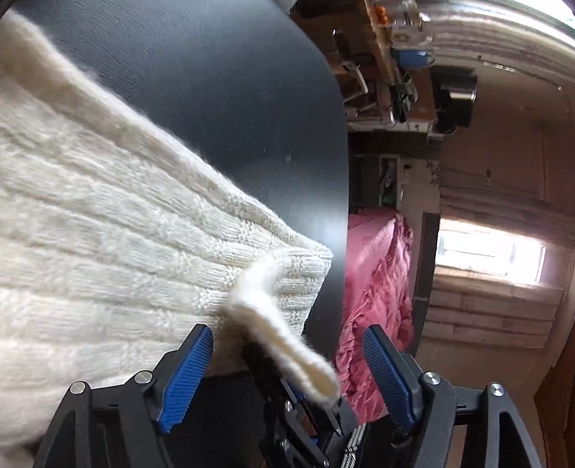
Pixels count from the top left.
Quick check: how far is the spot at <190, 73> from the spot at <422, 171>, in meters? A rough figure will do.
2.55 m.
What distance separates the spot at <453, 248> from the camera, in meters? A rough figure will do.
2.22 m.
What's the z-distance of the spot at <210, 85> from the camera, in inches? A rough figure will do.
5 in.
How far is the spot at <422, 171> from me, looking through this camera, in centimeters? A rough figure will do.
217 cm.
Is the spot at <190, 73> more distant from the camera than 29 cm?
No.
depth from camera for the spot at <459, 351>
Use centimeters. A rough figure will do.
221 cm.
